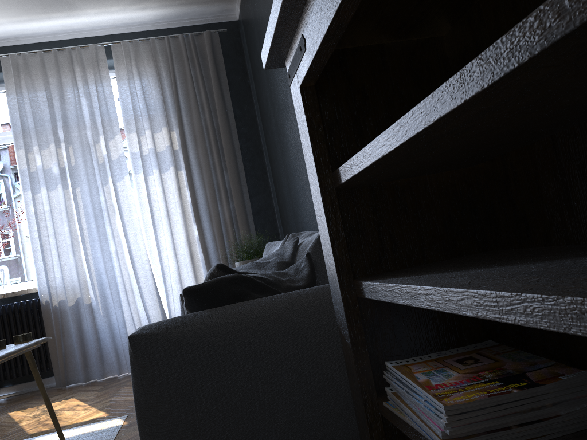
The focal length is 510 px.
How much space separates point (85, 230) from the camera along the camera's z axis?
4173mm

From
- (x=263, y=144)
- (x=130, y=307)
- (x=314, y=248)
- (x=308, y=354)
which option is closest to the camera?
(x=308, y=354)

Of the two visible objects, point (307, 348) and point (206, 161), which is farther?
point (206, 161)

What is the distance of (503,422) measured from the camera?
694mm

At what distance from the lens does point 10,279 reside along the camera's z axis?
4.33 metres

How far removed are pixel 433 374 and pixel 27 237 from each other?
14.7 feet

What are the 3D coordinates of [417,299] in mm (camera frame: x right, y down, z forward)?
(181, 105, 742)

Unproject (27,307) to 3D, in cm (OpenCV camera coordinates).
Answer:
(-216, 64, 412)

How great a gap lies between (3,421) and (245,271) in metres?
2.60

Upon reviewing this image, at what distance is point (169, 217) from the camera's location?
169 inches

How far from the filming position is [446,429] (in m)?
0.70

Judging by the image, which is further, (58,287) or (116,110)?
(116,110)

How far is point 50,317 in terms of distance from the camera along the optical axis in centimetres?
412

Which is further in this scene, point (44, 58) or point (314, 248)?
point (44, 58)

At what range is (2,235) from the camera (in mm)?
4305

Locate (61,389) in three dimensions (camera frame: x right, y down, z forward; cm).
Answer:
(-184, 128, 403)

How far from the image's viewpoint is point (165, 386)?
111 centimetres

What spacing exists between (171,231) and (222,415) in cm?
332

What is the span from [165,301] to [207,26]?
254 cm

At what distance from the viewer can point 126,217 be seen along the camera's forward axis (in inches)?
166

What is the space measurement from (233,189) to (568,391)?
3849mm

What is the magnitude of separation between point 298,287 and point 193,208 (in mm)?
2995

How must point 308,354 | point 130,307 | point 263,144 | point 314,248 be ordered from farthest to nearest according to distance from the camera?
point 263,144 → point 130,307 → point 314,248 → point 308,354
